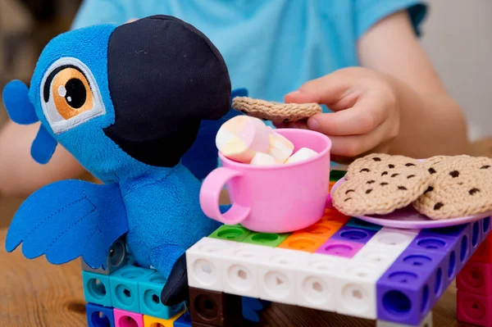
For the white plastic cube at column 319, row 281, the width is 2.0 centimetres.
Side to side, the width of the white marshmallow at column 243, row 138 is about 2.7 centimetres.
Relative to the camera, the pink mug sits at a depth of 46.7 centimetres.
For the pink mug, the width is 7.2 centimetres.
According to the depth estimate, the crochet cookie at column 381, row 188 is 48.2 centimetres from the camera.
